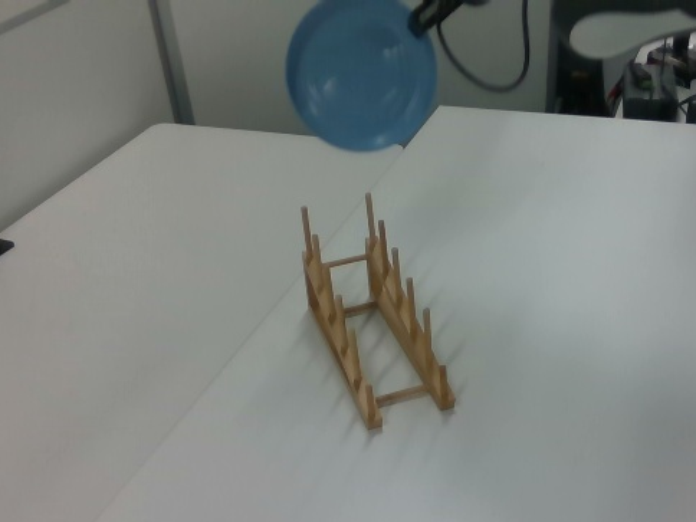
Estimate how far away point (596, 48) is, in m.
0.896
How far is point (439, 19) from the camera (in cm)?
107.7
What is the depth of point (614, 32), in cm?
87.3
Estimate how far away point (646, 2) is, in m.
0.849
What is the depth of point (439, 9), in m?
1.032
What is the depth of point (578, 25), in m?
0.877
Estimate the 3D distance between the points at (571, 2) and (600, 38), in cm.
4.6
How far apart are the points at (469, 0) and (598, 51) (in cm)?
19.0
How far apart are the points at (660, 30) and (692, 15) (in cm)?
3.4
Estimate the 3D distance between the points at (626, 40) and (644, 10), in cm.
3.7
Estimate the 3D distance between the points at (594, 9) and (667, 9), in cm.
6.9
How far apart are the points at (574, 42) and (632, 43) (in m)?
0.057
